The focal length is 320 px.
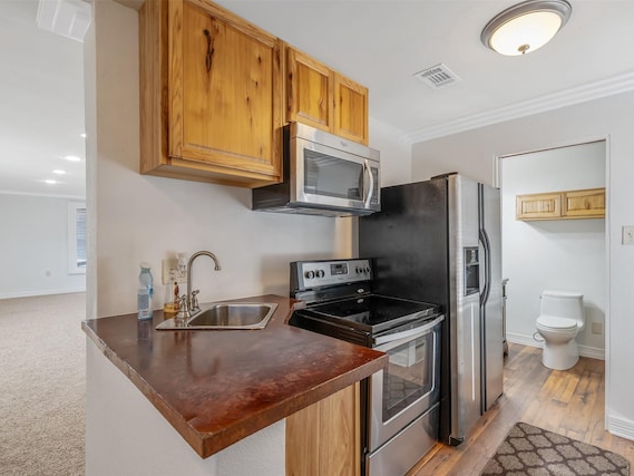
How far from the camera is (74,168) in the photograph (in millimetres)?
4772

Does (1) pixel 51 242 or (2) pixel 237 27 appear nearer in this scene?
(2) pixel 237 27

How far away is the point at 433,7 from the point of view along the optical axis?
4.89 ft

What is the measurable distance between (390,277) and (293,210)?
2.99 feet

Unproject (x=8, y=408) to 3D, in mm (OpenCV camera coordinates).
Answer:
(-2381, 1318, 2522)

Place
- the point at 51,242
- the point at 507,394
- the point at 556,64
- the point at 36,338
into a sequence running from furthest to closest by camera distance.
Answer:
the point at 51,242 > the point at 36,338 > the point at 507,394 > the point at 556,64

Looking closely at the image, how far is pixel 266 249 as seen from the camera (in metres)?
2.06

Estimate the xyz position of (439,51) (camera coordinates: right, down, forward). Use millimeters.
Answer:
(724, -1095, 1851)

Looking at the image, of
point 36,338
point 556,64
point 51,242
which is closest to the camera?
point 556,64

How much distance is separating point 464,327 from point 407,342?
0.52m

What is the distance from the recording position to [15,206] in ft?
22.7

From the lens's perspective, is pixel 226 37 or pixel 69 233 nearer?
pixel 226 37

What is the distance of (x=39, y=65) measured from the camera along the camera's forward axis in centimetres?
203

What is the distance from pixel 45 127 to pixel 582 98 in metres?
4.61

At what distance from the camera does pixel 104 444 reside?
131 cm

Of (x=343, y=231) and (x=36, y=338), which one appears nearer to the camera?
(x=343, y=231)

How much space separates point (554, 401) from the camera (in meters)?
2.50

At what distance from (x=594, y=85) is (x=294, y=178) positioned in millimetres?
2274

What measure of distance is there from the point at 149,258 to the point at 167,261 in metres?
0.08

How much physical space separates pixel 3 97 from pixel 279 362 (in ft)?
10.1

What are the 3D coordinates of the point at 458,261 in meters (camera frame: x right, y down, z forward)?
(0.90, 0.15, 1.99)

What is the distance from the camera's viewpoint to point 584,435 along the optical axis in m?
2.08

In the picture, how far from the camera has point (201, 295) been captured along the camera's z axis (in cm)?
173
